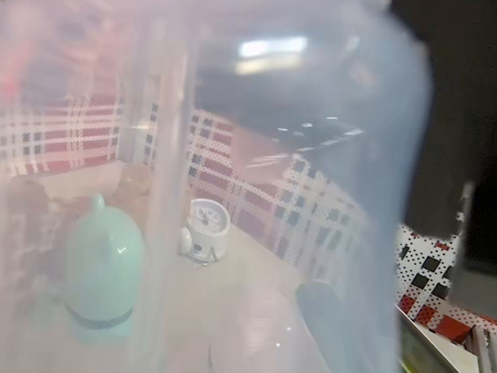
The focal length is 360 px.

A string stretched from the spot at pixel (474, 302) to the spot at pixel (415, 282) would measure 65.5 centimeters.
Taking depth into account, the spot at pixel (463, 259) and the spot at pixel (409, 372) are 39.2 centimeters apart.
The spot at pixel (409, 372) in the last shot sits 42.1 centimeters from the camera.
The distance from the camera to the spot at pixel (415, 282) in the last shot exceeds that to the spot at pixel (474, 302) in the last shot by 60.3 centimeters.
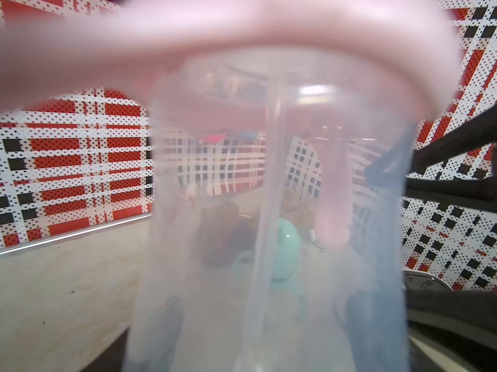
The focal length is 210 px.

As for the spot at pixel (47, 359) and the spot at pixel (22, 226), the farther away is the spot at pixel (22, 226).
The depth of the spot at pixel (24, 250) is 41.0 centimeters.
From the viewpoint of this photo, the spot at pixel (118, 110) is 47.0 centimeters away.
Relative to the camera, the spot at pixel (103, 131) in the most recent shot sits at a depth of 46.9 centimeters.
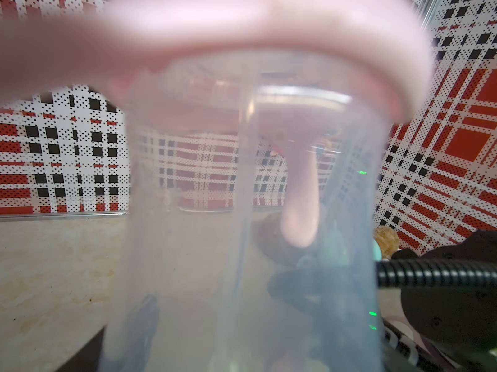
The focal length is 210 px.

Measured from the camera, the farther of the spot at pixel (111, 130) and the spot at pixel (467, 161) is the spot at pixel (467, 161).
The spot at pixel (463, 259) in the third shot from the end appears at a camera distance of 8.5 centimeters.
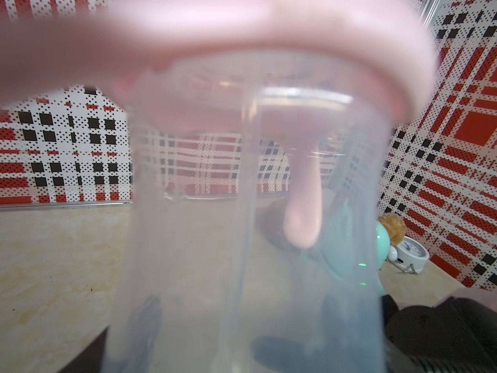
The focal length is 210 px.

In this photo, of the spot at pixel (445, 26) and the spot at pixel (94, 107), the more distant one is the spot at pixel (445, 26).
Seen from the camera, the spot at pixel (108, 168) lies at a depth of 50.2 centimeters.
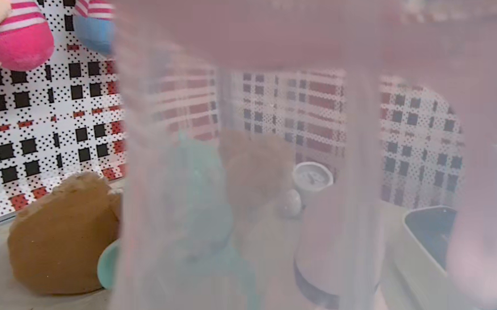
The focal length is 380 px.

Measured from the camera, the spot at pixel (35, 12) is 51.2 centimeters away.
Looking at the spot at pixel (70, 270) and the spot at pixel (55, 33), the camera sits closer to the spot at pixel (70, 270).
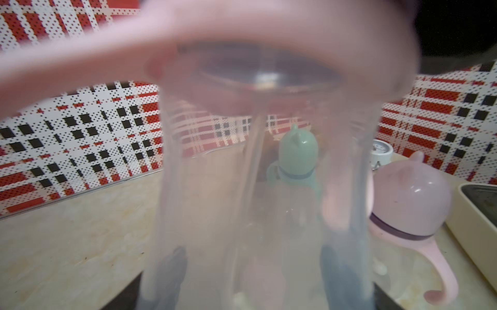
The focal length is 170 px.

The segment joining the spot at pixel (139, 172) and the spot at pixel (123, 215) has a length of 20.6 centimeters.
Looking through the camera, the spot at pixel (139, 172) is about 56.8 centimeters away.
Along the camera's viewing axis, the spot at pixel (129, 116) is 49.3 centimeters out.
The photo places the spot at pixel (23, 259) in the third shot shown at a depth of 34.0 centimeters.
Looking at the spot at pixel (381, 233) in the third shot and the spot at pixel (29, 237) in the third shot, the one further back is the spot at pixel (381, 233) in the third shot.
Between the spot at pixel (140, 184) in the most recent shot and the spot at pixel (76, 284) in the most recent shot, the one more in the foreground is the spot at pixel (76, 284) in the most recent shot.
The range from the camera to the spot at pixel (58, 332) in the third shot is 26.5 centimeters.
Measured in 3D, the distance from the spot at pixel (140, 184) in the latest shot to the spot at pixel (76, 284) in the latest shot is 24.2 centimeters.
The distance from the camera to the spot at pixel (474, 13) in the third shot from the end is 58.5 centimeters.
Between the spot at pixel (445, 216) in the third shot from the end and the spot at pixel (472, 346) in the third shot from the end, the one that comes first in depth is the spot at pixel (472, 346) in the third shot from the end.
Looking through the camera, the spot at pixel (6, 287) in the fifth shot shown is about 47.1 centimeters away.
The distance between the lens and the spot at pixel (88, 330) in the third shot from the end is 26.5 centimeters.
